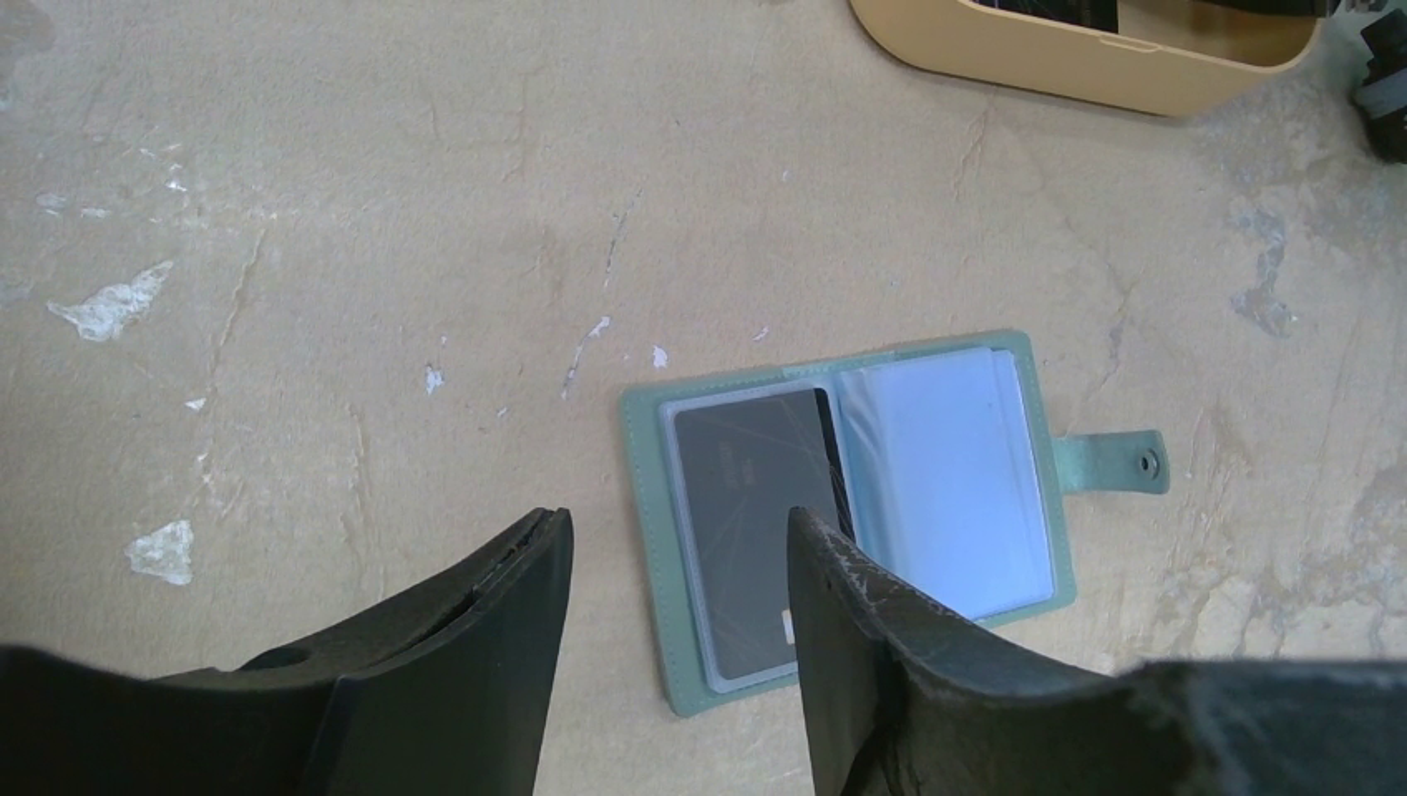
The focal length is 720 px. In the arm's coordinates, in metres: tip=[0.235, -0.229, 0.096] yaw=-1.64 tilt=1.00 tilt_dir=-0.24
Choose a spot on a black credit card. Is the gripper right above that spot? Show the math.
Black credit card: pixel (759, 456)
Going straight down, the gripper lands at: (619, 520)
Error right in the picture ≈ 0.043 m
Error up in the picture ≈ 0.021 m
Picture right, in the arm's axes = (cos(yaw), sin(yaw)) = (cos(-1.64), sin(-1.64)) = (-0.069, -0.998)
Picture up, in the arm's axes = (-sin(yaw), cos(yaw)) = (0.998, -0.069)
Move = error right × picture right + error up × picture up = 0.043 × (-0.069, -0.998) + 0.021 × (0.998, -0.069) = (0.018, -0.044) m
Target = tip + move = (0.235, -0.229) + (0.018, -0.044) = (0.253, -0.273) m
Distance to move = √(0.018² + (-0.044)²) = 0.048 m
Lined up (within 0.02 m)? 0.048 ≥ 0.02, so no
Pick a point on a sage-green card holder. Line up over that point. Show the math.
Sage-green card holder: pixel (896, 438)
Going straight down, the gripper lands at: (619, 520)
Error right in the picture ≈ 0.092 m
Error up in the picture ≈ 0.028 m
Picture right, in the arm's axes = (cos(yaw), sin(yaw)) = (cos(-1.64), sin(-1.64)) = (-0.069, -0.998)
Picture up, in the arm's axes = (-sin(yaw), cos(yaw)) = (0.998, -0.069)
Move = error right × picture right + error up × picture up = 0.092 × (-0.069, -0.998) + 0.028 × (0.998, -0.069) = (0.022, -0.094) m
Target = tip + move = (0.235, -0.229) + (0.022, -0.094) = (0.257, -0.323) m
Distance to move = √(0.022² + (-0.094)²) = 0.097 m
Lined up already (within 0.02 m)? 0.097 ≥ 0.02, so no
